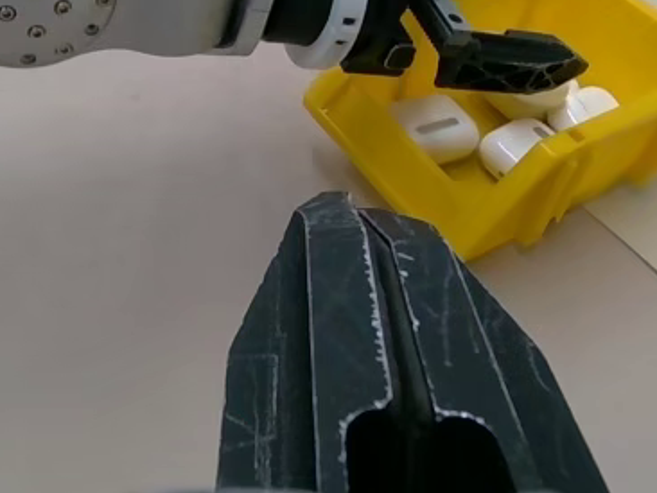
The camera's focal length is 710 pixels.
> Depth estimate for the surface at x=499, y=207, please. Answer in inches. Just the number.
11.8
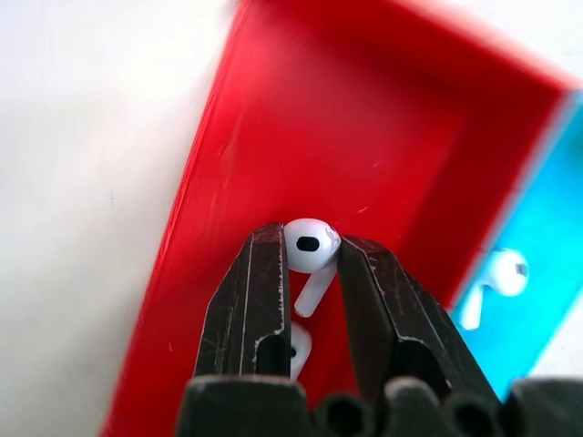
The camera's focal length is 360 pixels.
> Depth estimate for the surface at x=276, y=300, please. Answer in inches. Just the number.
2.6
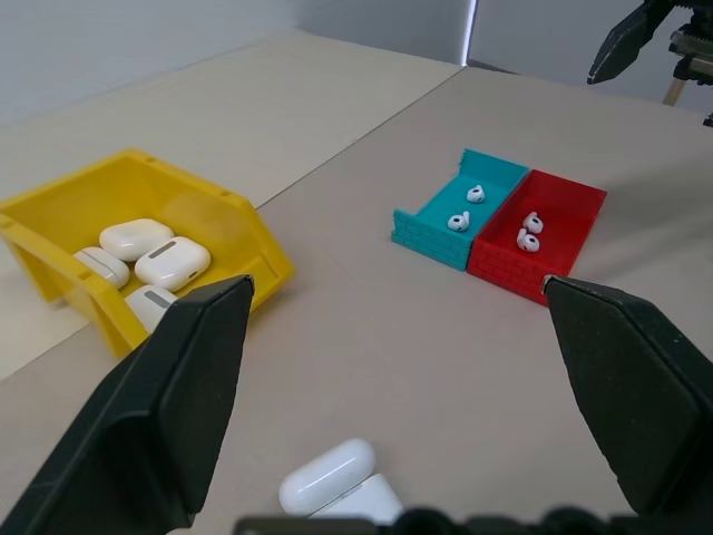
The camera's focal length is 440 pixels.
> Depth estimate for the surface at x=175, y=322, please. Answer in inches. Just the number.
2.9
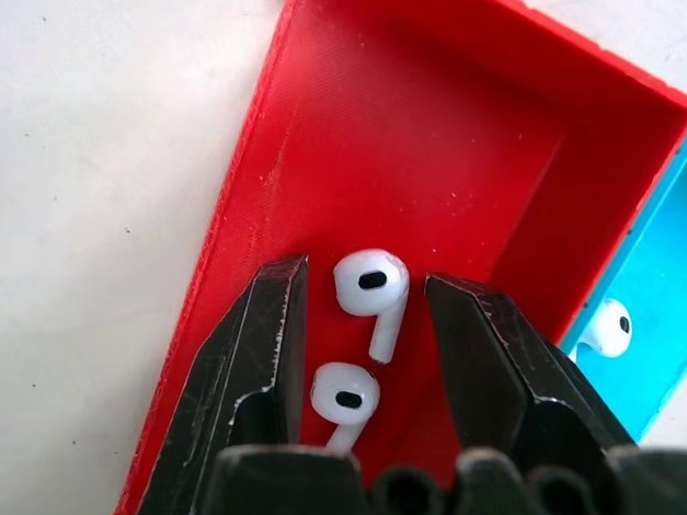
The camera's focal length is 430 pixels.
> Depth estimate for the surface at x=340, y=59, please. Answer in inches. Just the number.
3.7
